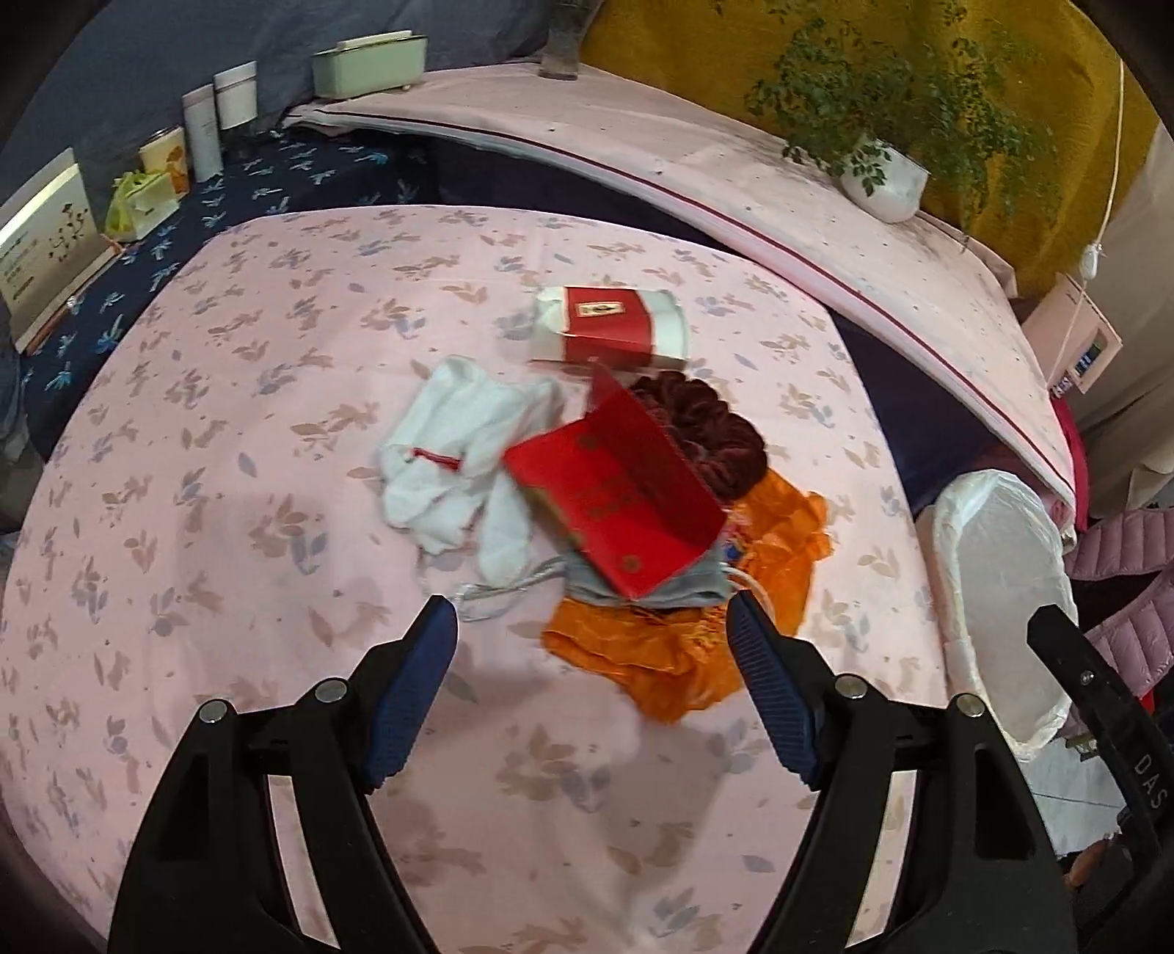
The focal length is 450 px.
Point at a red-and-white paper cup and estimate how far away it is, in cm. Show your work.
Location: (617, 334)
Edge pixels: (532, 324), (689, 332)
Size in pixels = sqrt((689 - 532)^2 + (332 - 324)^2) = 157 px
Physical size: about 8.6 cm
Distance from the camera = focal length * physical size / size in pixels = 450 * 8.6 / 157 = 24.6 cm
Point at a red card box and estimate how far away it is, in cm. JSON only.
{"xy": [624, 499], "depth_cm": 19.4}
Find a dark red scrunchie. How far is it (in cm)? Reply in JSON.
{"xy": [705, 425], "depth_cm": 23.3}
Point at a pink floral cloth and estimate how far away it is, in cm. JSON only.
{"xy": [221, 514], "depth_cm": 17.9}
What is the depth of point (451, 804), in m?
0.139
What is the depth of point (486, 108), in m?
0.439
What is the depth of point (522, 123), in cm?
42.1
